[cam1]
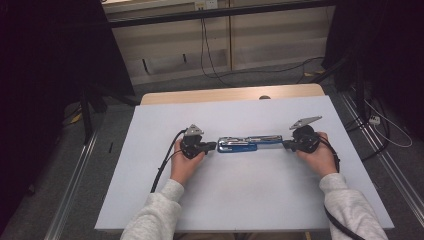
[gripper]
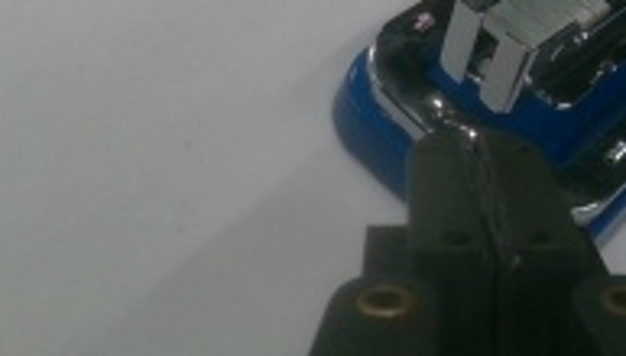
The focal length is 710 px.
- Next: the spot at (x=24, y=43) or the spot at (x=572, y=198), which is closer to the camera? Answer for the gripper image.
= spot at (x=572, y=198)
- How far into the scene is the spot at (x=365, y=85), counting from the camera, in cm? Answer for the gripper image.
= 13.3
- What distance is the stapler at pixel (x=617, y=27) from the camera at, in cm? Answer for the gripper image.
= 12.0
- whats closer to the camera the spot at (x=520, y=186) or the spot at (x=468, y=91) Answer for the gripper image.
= spot at (x=520, y=186)
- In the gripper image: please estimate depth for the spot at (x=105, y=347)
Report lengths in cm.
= 11.5
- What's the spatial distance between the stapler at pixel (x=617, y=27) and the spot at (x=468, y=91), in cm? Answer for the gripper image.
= 3.3
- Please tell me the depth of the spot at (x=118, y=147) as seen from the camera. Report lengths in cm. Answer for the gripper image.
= 13.6
